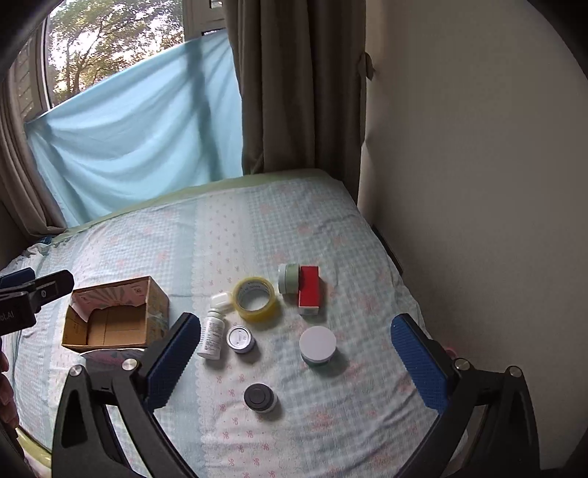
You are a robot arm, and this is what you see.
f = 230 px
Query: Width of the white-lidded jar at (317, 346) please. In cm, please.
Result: 6.8 cm
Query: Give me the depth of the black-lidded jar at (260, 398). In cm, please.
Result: 32.9 cm
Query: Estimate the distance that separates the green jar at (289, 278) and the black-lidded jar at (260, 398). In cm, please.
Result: 25.0 cm
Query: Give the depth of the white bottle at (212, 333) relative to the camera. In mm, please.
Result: 417 mm
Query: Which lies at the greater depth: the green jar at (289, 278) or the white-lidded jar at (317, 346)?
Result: The green jar
